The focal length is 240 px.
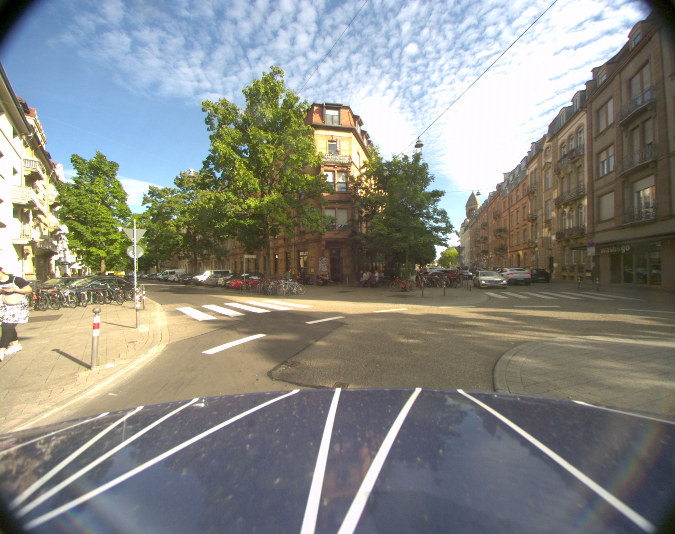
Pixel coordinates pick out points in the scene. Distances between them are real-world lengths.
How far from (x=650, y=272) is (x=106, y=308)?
3113cm

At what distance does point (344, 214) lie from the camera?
913 inches

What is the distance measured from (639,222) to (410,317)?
18.6 meters

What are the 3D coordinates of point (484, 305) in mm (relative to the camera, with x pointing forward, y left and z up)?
(10595, -6503, -1601)

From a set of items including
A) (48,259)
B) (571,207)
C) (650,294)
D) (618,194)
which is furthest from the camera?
(48,259)

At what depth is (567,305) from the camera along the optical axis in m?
9.71

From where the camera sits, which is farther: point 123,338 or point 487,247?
point 487,247

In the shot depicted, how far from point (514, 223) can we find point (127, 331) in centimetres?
4943

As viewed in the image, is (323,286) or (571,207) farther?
(571,207)

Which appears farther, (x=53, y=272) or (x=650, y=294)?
(x=53, y=272)

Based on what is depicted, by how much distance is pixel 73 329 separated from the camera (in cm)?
709

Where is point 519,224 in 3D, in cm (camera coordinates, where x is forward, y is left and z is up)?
(3671, -2799, 695)

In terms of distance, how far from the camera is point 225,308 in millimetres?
10843

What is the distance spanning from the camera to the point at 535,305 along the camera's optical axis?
10108mm

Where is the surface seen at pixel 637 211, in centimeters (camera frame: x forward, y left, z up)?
(1607, -2025, 394)

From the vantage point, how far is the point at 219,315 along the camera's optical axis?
9372mm

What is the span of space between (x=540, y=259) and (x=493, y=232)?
24.5 m

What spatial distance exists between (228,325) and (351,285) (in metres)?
15.1

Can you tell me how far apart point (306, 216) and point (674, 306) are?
18100 millimetres

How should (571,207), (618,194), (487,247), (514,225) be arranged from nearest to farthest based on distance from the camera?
(618,194), (571,207), (514,225), (487,247)

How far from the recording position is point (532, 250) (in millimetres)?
32023

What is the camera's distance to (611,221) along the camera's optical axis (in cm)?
1799

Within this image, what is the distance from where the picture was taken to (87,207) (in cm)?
1973
